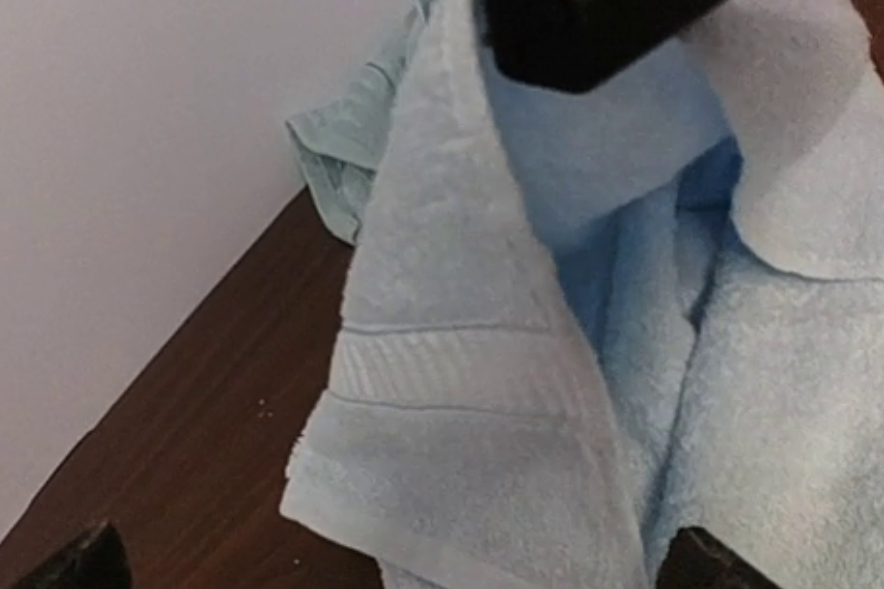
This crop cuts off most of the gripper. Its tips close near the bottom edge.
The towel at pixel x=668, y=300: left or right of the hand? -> right
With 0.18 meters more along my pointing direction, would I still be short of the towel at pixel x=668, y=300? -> No.
